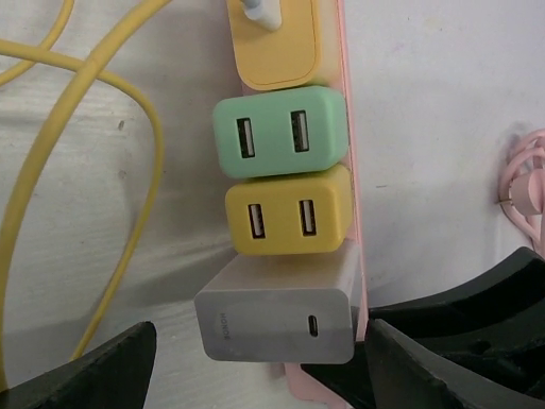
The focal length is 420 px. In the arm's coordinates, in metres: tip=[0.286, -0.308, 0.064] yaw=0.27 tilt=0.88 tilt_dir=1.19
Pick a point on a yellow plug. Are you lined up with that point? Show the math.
Yellow plug: pixel (294, 55)
Spot straight below the gripper: (261, 326)
Offset right in the picture ≈ 0.004 m
Offset up in the picture ≈ 0.089 m
Picture right, in the arm's axes = (cos(yaw), sin(yaw)) = (cos(0.27), sin(0.27)) = (0.964, 0.267)
Picture up, in the arm's axes = (-sin(yaw), cos(yaw)) = (-0.267, 0.964)
Move = offset right × picture right + offset up × picture up = 0.004 × (0.964, 0.267) + 0.089 × (-0.267, 0.964) = (-0.020, 0.087) m
Target = tip + move = (0.286, -0.308) + (-0.020, 0.087) = (0.266, -0.221) m
Distance to move = √((-0.020)² + 0.087²) = 0.089 m
Lined up (within 0.02 m)? 0.089 ≥ 0.02, so no
